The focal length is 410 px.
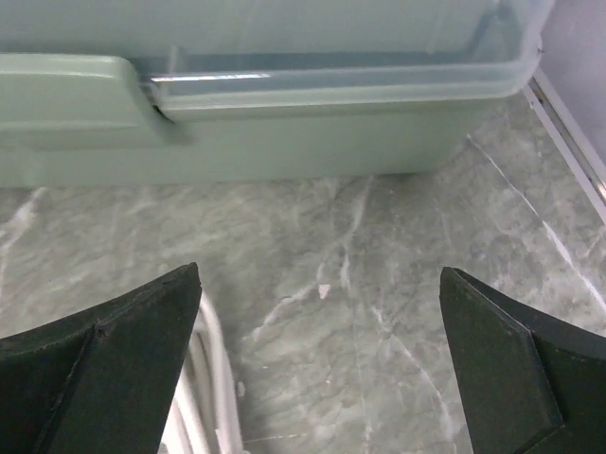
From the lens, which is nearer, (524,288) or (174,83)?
(174,83)

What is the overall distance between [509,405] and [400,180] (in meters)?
0.209

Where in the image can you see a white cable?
(224,397)

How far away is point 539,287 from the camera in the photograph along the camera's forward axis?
251 millimetres

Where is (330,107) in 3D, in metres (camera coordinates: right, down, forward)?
(0.013, -0.054, 0.184)

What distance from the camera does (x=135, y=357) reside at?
107mm

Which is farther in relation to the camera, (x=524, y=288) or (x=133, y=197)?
(x=133, y=197)

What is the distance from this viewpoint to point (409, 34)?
171 millimetres

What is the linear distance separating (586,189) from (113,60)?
29.6cm

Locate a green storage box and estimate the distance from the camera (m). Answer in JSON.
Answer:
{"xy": [307, 151], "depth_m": 0.236}

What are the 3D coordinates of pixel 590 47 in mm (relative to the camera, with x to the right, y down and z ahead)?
(212, -132, 282)

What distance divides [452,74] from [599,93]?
19.9 centimetres

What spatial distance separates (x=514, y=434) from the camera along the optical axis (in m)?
0.085

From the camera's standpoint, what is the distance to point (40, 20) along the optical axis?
0.164 meters

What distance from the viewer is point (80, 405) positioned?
8.5cm

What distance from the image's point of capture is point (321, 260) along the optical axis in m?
0.265

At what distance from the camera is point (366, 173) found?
0.275 metres

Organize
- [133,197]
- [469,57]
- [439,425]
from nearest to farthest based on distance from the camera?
[469,57] < [439,425] < [133,197]
